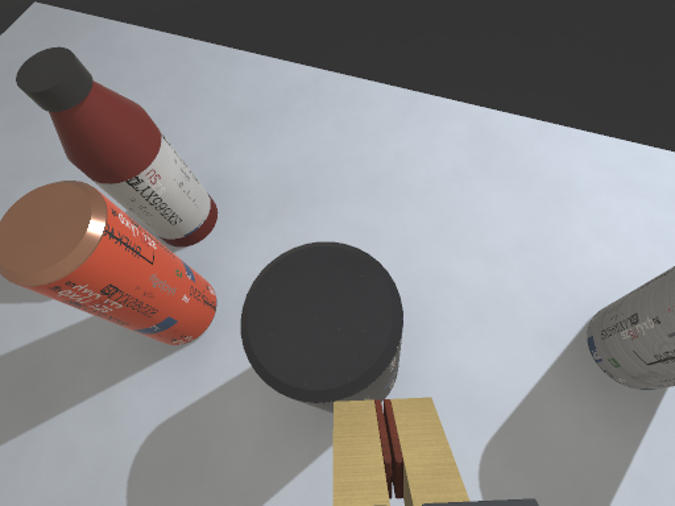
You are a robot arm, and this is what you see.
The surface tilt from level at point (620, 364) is 90°.
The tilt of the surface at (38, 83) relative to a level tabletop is 1°.
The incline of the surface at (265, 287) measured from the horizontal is 1°.
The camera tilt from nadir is 25°.
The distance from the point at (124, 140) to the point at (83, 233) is 7.5 cm.
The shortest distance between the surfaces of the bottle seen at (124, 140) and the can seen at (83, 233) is 2.6 cm.
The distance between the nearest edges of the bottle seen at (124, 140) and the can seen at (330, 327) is 11.8 cm.
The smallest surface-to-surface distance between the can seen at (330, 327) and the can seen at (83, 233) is 6.8 cm.
